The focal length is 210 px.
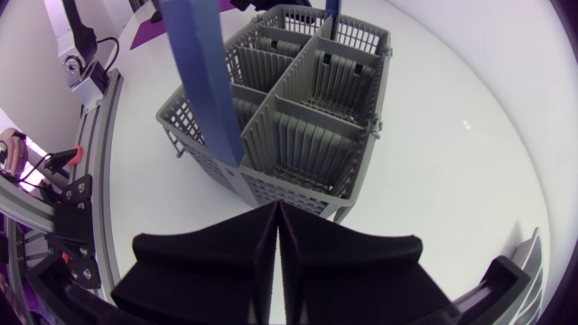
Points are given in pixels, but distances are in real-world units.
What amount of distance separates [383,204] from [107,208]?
372mm

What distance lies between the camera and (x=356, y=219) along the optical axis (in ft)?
0.69

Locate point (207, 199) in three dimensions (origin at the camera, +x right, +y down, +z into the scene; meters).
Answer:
(-0.086, 0.056, 0.225)

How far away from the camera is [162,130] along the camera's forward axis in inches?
10.90

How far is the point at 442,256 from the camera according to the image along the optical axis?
6.83 inches

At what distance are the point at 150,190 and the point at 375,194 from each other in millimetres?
285

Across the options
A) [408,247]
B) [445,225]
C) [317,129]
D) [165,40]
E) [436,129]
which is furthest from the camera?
[165,40]

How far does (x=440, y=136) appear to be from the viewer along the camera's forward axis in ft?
0.84

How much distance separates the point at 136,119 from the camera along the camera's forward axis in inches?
11.48

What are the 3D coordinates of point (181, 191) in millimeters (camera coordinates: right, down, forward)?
(-123, 49, 230)

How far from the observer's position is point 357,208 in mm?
215

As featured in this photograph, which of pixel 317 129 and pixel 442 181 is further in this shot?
pixel 442 181

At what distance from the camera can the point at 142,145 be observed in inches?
10.43

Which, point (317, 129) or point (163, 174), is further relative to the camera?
point (163, 174)

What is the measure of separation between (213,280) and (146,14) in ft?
3.27

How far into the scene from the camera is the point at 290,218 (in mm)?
76

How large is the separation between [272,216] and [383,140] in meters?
0.23

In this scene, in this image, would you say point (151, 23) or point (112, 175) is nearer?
point (112, 175)

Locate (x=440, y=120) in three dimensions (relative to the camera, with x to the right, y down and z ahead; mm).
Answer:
(274, -54, 272)

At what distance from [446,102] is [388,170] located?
227 mm

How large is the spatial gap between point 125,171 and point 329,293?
0.32 metres

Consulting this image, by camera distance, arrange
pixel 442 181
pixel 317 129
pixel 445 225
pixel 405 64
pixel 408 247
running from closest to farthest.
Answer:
pixel 408 247 < pixel 317 129 < pixel 445 225 < pixel 442 181 < pixel 405 64

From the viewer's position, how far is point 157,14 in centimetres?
48.7
